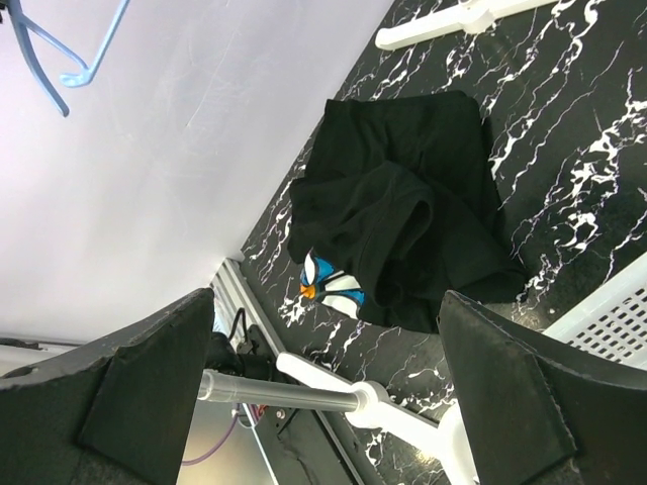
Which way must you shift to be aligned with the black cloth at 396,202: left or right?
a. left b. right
b
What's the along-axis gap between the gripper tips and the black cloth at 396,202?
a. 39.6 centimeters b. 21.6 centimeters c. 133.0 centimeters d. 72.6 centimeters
b
